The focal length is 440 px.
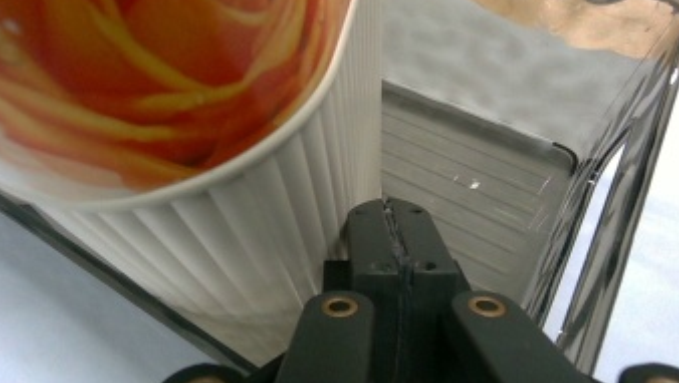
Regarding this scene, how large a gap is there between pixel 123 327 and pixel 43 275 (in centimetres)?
4.5

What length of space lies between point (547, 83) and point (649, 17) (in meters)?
0.04

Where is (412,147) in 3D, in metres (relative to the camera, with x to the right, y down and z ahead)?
(0.034, -0.020, 0.202)

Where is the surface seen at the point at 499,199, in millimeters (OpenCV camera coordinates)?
(68, 4, 185)

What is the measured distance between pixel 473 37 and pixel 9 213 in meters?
0.21

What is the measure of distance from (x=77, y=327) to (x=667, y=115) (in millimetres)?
204

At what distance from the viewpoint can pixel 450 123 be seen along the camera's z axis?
0.21 meters

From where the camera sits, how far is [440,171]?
0.637ft

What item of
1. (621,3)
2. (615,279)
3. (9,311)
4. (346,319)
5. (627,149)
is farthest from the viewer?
(9,311)

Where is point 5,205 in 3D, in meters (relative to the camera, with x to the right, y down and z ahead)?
(-0.145, 0.006, 0.190)

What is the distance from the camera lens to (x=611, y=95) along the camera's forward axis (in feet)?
0.54

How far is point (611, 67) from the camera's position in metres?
0.16

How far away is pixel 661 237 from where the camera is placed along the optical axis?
0.560 feet

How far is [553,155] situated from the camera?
7.62 inches

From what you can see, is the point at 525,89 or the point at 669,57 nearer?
the point at 669,57

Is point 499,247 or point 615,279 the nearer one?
point 615,279

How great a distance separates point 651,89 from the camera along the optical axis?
0.13m

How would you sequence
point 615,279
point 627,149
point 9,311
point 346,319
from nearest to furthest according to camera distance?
point 346,319 < point 615,279 < point 627,149 < point 9,311

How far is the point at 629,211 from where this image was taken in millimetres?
96

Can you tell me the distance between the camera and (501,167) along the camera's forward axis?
193 millimetres

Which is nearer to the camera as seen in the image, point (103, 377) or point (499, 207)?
point (103, 377)

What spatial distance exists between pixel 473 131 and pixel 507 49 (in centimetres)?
4.1

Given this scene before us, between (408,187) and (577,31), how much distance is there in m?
0.09
